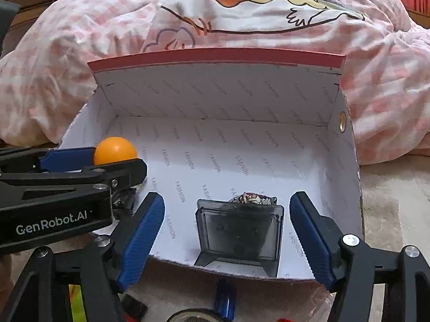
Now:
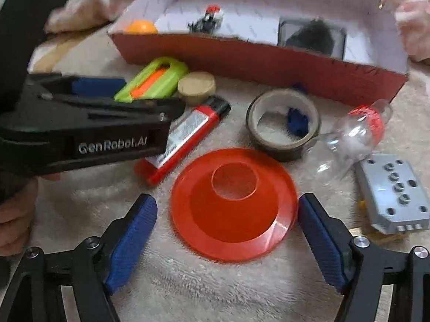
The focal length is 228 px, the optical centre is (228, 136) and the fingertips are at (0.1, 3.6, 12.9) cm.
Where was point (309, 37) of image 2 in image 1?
[236, 226]
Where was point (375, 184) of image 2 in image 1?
out of view
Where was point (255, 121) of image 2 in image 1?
out of view
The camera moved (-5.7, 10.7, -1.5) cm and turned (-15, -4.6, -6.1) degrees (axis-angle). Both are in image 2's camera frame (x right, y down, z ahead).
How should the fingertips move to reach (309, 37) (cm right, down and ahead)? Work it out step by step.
Same point in image 1: (236, 226)
Lens distortion: too large to triangulate
Depth by eye ~ 17.6 cm
Right of the camera ~ 7.1 cm
Down from the camera ~ -8.6 cm
From the fingertips = (right, down, depth) - fingertips = (7.1, -8.6, 17.6) - (0.1, 3.6, 12.9) = (7.0, -12.2, 4.7) cm
Would closing now pinch that exact spot? no
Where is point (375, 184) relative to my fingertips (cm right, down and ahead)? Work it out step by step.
Same point in image 1: out of view, so can't triangulate
Depth by eye ~ 11.1 cm
Right of the camera ~ 8.7 cm
Down from the camera ~ 2.8 cm
From the fingertips = (right, down, depth) - fingertips = (8.7, 2.8, 11.1) - (0.1, 3.6, 12.9) = (8.6, -0.8, -1.8) cm
Would closing now pinch that exact spot? no
